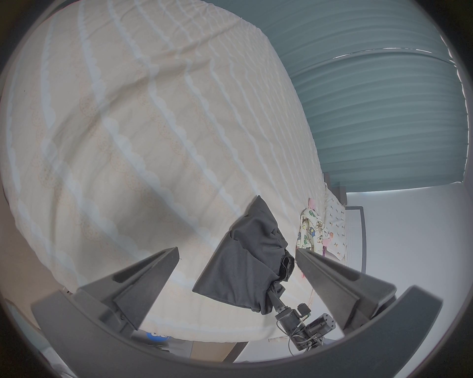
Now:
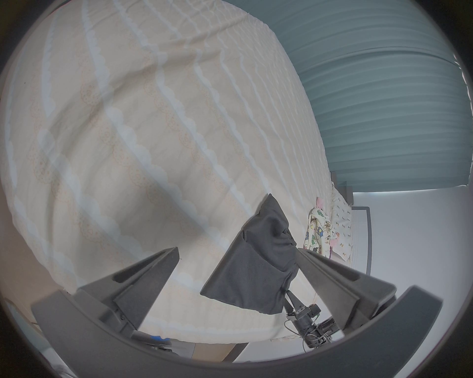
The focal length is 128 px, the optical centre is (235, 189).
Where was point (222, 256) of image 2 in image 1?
[212, 254]
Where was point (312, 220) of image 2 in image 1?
[304, 220]
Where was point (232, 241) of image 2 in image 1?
[222, 241]
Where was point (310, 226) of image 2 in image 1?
[302, 226]
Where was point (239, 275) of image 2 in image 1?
[230, 273]
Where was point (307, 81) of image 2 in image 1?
[300, 84]
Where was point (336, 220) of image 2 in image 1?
[329, 220]
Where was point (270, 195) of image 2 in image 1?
[258, 196]
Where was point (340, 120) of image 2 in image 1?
[332, 122]
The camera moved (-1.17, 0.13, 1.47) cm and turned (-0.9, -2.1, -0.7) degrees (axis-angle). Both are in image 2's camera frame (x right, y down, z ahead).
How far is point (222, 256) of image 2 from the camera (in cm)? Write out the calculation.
Match in image 1: (212, 254)
Lens distortion: too large to triangulate
Estimated depth ≈ 19.0 cm
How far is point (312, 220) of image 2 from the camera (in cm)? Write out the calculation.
Match in image 1: (304, 220)
Lens distortion: too large to triangulate
Estimated depth ≈ 52.1 cm
